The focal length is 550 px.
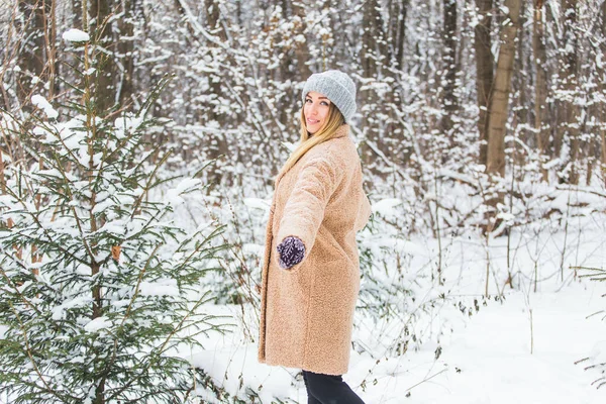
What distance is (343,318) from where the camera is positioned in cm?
226

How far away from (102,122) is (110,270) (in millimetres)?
744

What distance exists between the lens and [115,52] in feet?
31.2

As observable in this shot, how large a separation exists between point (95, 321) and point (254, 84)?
23.9 ft

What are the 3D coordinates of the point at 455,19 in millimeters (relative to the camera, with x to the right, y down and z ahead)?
(3807, -4565, 13797)

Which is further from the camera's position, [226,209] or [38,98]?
[226,209]

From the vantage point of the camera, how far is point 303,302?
2.21 metres

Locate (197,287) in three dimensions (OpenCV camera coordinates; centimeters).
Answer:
(-134, 109, 701)

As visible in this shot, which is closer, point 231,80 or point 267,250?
point 267,250

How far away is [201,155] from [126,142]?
10.3 m

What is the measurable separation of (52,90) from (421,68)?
50.9 feet

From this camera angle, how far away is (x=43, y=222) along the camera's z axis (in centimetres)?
269

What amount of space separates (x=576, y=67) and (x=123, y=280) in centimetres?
1144

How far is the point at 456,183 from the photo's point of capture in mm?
10852

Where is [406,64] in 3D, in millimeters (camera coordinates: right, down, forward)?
(3696, -4923, 19672)

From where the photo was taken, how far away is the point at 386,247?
450cm

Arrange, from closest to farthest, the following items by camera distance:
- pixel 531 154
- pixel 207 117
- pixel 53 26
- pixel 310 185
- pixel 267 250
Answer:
pixel 310 185 → pixel 267 250 → pixel 53 26 → pixel 531 154 → pixel 207 117

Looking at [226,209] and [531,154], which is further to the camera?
[531,154]

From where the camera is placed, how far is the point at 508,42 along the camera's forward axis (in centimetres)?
839

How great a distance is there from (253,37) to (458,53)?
13.3 m

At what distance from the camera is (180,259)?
2838mm

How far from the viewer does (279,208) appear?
2.34 m

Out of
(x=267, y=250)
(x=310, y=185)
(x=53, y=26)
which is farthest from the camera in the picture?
(x=53, y=26)
